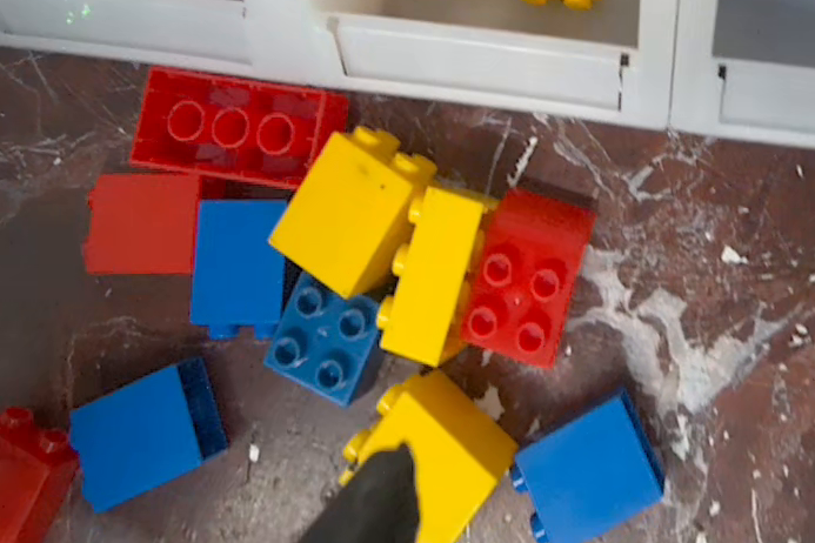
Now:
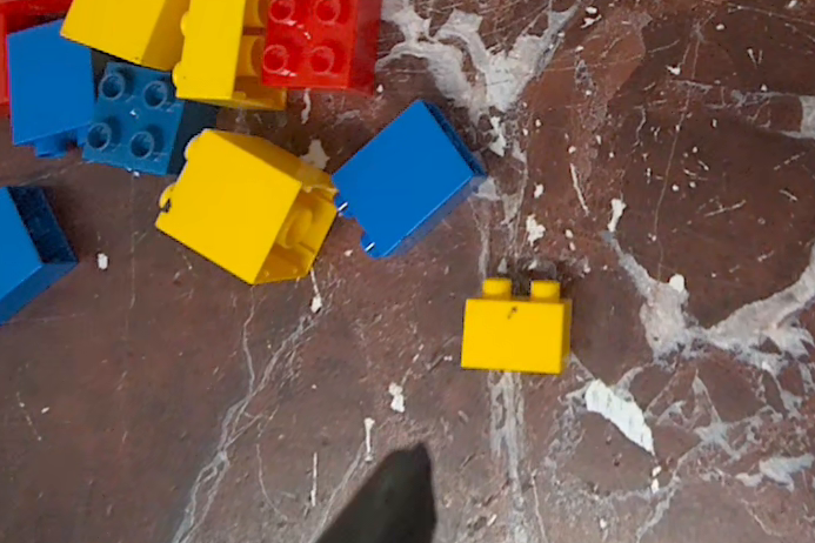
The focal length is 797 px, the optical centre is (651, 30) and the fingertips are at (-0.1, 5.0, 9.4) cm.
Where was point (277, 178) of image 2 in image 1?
[475, 468]
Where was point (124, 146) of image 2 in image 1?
[311, 369]
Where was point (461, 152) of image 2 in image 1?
[646, 450]
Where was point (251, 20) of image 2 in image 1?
[466, 273]
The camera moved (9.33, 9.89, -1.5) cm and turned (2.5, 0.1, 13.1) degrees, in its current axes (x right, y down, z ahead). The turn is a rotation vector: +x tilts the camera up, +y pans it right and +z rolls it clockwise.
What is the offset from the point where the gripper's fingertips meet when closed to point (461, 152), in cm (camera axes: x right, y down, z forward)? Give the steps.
In image 1: (646, 450)
Lens distortion: small
With the camera's turn undone = (646, 450) rotated by (-2.5, -0.1, -13.1) degrees = (746, 485)
Parallax in y = 485 - 152 = 333 px
Pixels from centre = 485 - 30 = 455 px
Depth = (focal length · move down - pixels from centre · move ahead) / parallax = (797 · 9.89 - 455 · (-1.5)) / 333 = (7882.33 - (-682.5)) / 333 = 8564.83 / 333 = 25.7 cm
Right of the camera ≈ -6.1 cm
Down from the camera ≈ 3.7 cm
Offset = (right, down, depth) - fingertips = (-6.1, 3.7, 25.7) - (-0.1, 5.0, 9.4) = (-6.0, -1.3, 16.3) cm
Between the fingers? no
